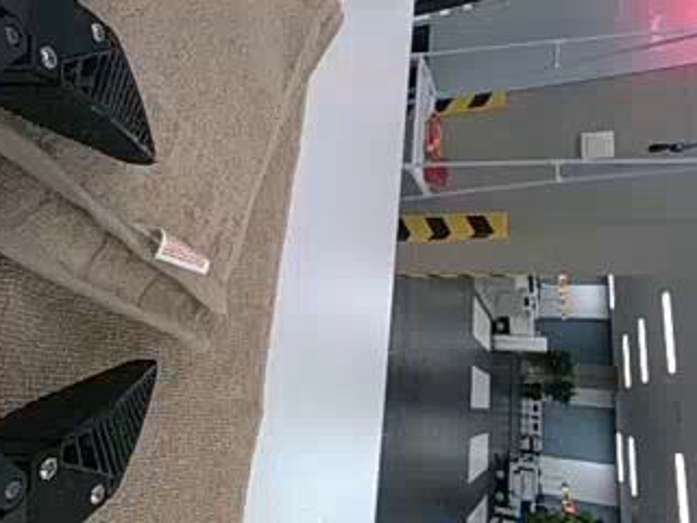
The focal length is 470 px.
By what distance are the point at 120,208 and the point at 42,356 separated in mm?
64

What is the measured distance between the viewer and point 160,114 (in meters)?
0.212

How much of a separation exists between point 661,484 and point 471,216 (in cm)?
802.3

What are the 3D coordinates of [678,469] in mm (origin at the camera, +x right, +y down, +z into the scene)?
(4602, 2908, 6709)

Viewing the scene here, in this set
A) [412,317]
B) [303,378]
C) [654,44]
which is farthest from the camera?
[412,317]

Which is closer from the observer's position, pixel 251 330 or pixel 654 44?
pixel 251 330

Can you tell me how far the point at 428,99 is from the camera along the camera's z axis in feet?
7.039

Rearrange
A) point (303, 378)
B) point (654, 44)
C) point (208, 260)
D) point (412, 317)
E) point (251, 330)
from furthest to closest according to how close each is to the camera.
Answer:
point (412, 317) > point (654, 44) > point (303, 378) > point (251, 330) > point (208, 260)

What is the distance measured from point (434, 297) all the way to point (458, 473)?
7.398 ft

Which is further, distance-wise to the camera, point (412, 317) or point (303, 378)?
point (412, 317)

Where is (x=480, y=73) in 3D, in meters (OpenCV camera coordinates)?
(0.618, -0.889, 2.237)

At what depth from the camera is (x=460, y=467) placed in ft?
17.806

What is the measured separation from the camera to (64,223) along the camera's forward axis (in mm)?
167

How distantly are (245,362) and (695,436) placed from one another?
7677 millimetres

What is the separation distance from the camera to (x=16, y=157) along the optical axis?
0.148m

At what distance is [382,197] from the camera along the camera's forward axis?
0.518 m

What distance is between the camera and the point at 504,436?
362.49 inches

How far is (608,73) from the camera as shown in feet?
6.838

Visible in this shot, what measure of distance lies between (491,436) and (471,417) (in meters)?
1.810

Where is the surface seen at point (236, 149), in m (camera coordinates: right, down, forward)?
(-0.061, -0.061, 0.254)

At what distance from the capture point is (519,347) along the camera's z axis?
335.04 inches

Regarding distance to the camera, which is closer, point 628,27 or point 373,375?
point 373,375

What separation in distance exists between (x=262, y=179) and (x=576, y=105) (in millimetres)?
2198
